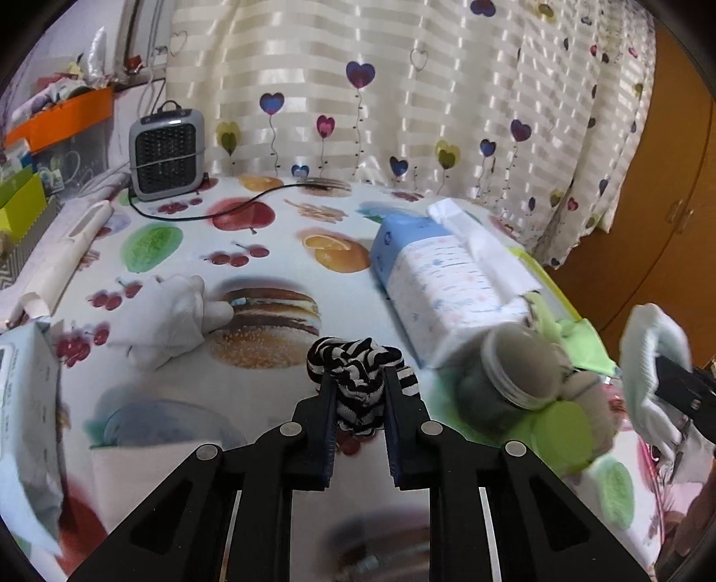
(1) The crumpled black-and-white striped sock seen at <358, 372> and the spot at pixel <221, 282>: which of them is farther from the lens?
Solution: the spot at pixel <221, 282>
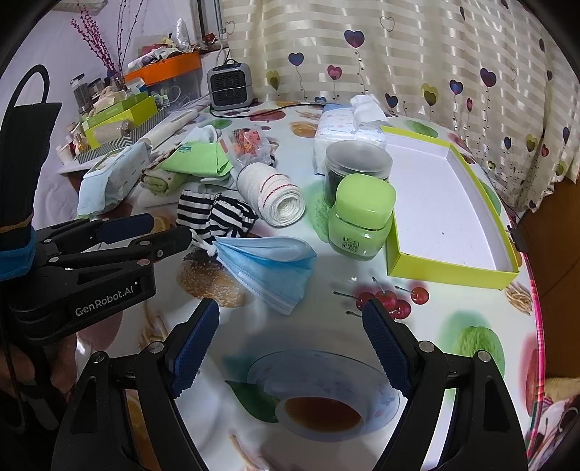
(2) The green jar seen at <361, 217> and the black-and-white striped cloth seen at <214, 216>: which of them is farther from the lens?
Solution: the black-and-white striped cloth
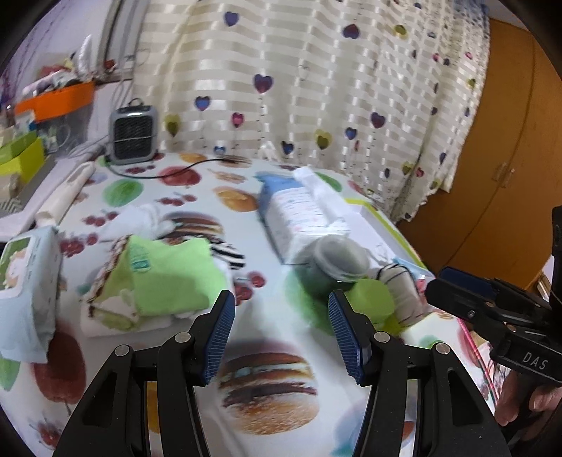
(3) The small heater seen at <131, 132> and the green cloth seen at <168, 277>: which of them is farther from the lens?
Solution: the small heater
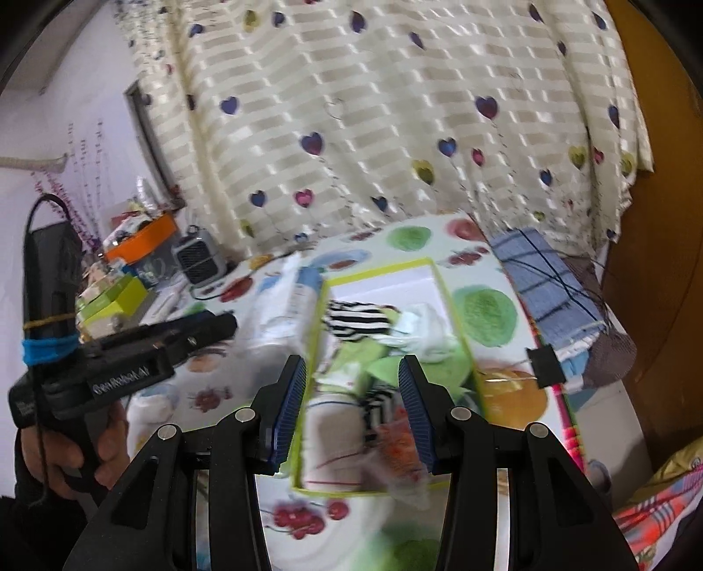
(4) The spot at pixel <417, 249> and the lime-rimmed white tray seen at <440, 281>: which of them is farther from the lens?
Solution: the spot at pixel <417, 249>
